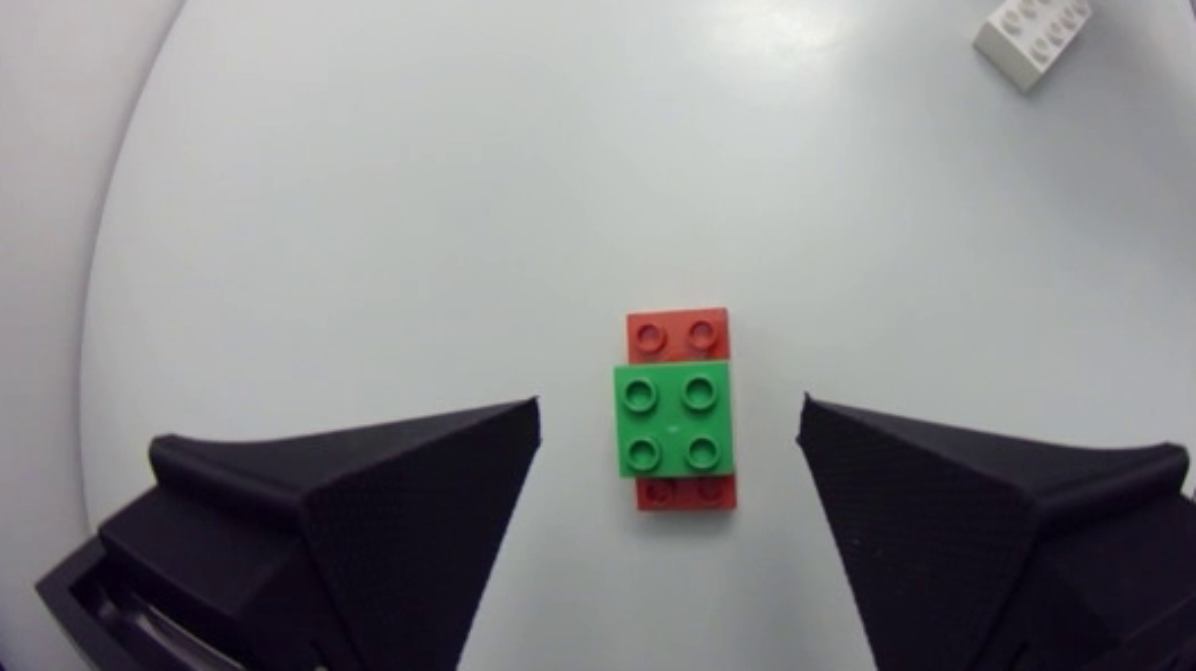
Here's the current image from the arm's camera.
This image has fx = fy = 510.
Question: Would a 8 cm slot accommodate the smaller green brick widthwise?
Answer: yes

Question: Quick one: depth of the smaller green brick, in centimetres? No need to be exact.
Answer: 14

